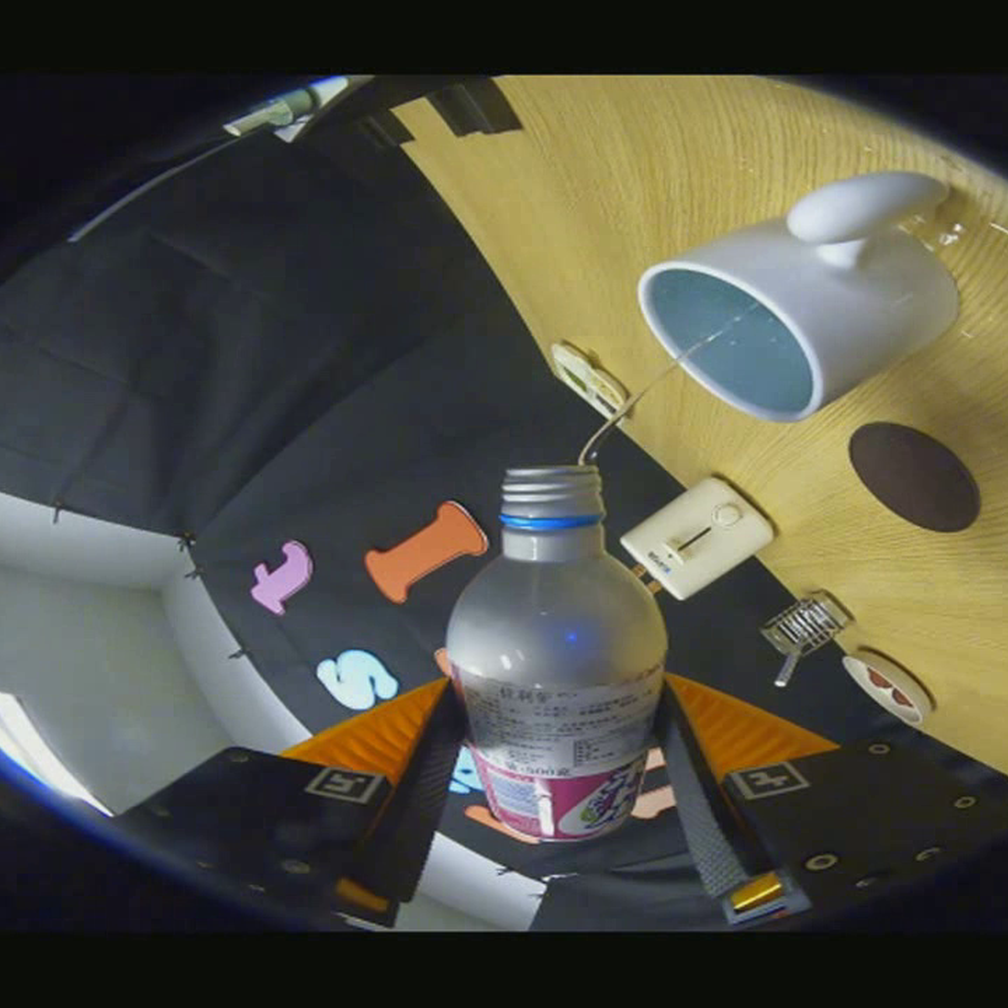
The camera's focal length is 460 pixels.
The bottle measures 5.6 centimetres across.
